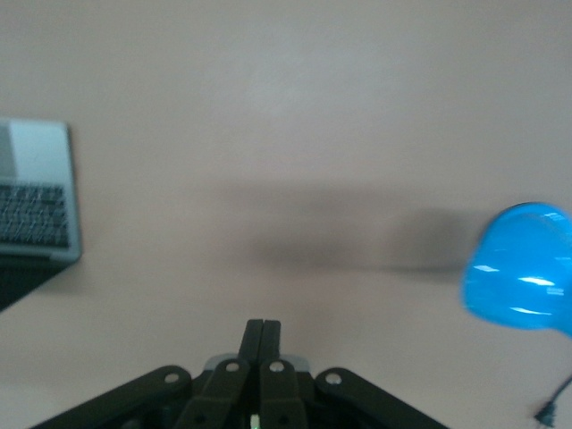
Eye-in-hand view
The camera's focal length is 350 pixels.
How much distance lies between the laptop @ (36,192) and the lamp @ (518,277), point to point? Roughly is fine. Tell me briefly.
roughly 633 millimetres
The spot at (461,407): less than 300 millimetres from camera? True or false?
False.
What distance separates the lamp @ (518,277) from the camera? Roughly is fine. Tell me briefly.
Depth: 292 millimetres.
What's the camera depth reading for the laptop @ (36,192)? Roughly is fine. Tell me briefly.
Roughly 524 millimetres from the viewpoint.
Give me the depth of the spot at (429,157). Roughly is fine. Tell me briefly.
About 498 millimetres.
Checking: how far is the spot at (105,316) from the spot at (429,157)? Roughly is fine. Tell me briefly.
Close to 584 millimetres.
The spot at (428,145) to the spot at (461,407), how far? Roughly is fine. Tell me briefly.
469 millimetres
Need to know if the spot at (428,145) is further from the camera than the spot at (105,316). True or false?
False.
